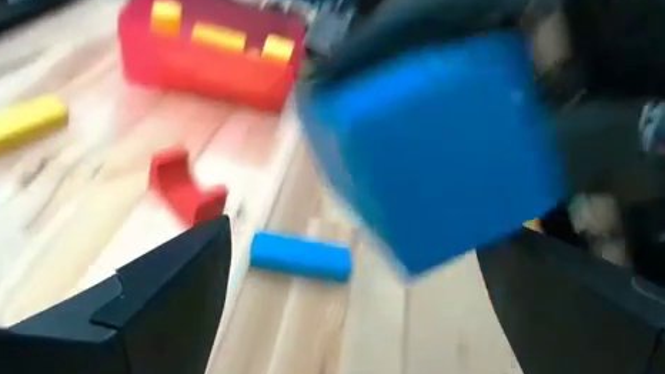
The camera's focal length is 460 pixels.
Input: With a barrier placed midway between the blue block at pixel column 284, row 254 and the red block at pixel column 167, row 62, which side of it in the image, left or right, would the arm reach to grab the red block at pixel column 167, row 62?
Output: left
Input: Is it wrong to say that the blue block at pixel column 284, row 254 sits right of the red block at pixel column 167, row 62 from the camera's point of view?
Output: no
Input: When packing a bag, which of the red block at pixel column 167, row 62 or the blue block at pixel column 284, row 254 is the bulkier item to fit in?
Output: the red block
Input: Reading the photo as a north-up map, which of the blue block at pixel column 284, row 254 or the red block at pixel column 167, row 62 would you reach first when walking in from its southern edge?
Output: the blue block
